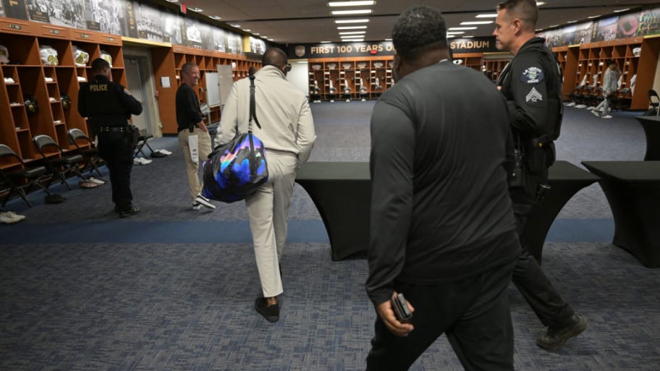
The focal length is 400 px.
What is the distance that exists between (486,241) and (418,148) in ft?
1.10

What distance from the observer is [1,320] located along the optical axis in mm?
2566

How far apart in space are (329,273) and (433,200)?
6.93 feet

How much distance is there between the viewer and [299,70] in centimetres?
2414

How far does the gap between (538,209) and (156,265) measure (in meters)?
2.97

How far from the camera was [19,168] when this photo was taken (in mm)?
5605

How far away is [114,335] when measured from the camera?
240 centimetres

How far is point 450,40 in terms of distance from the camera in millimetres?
23625

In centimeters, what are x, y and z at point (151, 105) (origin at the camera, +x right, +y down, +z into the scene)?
(-468, -209, 1062)

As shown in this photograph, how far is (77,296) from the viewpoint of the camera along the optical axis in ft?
9.32

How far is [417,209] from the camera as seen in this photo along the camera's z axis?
1114 millimetres

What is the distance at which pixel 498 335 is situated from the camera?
1.21 meters

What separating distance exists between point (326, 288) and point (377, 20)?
1300 cm

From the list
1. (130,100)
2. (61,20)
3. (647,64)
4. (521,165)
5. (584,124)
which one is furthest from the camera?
(647,64)

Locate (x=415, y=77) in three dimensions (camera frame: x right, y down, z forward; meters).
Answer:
(0.23, -0.29, 1.08)

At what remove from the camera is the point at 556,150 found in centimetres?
762

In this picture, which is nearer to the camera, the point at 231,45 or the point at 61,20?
the point at 61,20

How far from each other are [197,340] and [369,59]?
900 inches

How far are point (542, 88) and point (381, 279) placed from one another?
1.34m

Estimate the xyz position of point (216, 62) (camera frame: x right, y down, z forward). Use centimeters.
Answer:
(-398, -433, 1424)

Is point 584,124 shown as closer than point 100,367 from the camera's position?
No

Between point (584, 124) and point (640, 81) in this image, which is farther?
point (640, 81)

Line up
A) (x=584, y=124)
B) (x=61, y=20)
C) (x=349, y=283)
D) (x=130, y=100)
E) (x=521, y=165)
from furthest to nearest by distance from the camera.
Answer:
(x=584, y=124), (x=61, y=20), (x=130, y=100), (x=349, y=283), (x=521, y=165)
